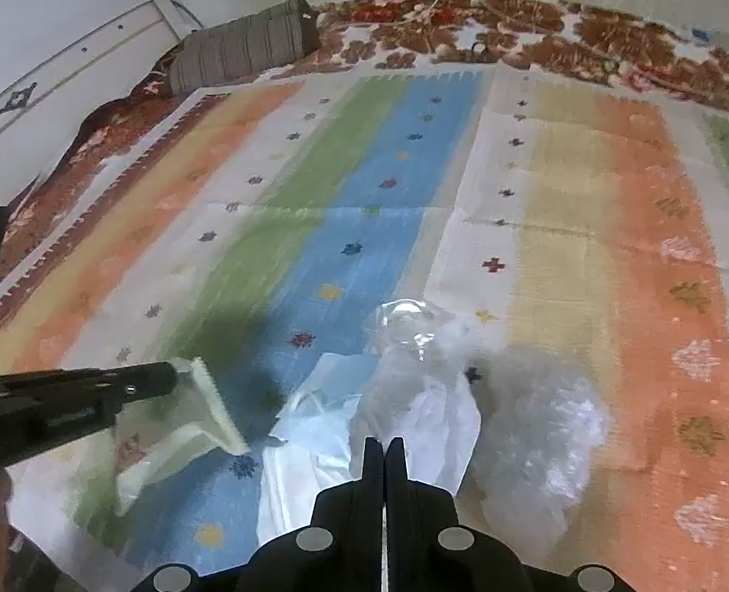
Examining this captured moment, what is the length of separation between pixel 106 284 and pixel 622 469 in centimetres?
57.5

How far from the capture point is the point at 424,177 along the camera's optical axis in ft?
1.692

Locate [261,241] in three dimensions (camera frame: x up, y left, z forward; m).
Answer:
(0.061, 0.114, 0.492)

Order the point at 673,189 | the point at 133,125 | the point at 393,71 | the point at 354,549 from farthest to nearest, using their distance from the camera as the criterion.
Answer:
1. the point at 133,125
2. the point at 393,71
3. the point at 673,189
4. the point at 354,549

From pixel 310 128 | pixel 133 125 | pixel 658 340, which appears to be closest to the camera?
pixel 658 340

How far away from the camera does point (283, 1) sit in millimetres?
1082

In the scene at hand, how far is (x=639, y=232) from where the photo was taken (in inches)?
15.67

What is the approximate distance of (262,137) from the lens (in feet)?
2.242

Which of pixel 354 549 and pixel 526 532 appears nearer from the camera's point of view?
pixel 354 549

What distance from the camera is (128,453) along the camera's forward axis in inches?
8.72

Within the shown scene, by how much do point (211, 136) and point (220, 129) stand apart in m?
0.023

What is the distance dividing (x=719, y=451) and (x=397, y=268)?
1.052ft

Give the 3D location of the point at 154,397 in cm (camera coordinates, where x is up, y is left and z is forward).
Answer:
(-5.6, 12.2, 23.6)

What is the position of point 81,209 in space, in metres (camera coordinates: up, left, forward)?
(0.167, 0.505, 0.685)

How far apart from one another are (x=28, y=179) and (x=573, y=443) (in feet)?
3.806

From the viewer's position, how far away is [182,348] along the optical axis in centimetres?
40.5

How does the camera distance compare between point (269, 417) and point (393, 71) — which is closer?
point (269, 417)

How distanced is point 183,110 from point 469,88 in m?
0.613

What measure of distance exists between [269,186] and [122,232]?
0.228m

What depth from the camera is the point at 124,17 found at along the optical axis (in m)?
1.036

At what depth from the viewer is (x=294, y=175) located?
1.893 ft

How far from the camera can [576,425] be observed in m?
0.227
